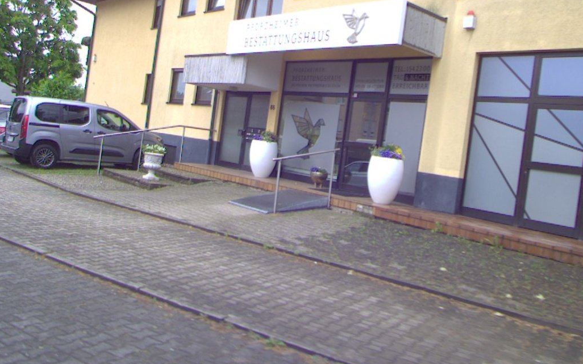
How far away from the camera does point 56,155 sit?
1473 cm

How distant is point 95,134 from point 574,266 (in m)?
12.3

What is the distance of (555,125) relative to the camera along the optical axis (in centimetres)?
907

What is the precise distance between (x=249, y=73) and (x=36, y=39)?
1073 inches

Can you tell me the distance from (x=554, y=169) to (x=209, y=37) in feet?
36.5

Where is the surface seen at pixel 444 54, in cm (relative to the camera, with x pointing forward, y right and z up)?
(1057, 293, 234)

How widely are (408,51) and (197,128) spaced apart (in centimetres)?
790

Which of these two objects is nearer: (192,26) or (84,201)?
(84,201)

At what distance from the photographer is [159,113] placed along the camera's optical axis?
19.0 metres

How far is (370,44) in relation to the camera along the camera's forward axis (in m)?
10.1

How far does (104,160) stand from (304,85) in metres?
6.05

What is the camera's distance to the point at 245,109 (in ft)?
54.7

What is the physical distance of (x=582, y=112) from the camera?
876cm

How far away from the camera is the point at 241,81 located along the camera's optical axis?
13.3 meters

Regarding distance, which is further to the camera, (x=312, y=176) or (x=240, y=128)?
(x=240, y=128)

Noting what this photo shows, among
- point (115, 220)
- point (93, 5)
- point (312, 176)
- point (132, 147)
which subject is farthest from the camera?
point (93, 5)

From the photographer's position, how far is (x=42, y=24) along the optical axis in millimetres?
36339

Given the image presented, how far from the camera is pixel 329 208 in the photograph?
1076cm

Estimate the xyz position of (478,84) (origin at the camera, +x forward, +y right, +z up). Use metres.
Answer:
(10.15, 3.41, 1.71)

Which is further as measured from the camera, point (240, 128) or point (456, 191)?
point (240, 128)

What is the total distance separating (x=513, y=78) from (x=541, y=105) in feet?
2.44

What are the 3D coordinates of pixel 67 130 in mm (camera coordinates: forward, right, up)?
(14833, -5910, 1299)

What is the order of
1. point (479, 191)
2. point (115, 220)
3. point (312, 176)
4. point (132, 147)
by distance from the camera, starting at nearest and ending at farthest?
1. point (115, 220)
2. point (479, 191)
3. point (312, 176)
4. point (132, 147)
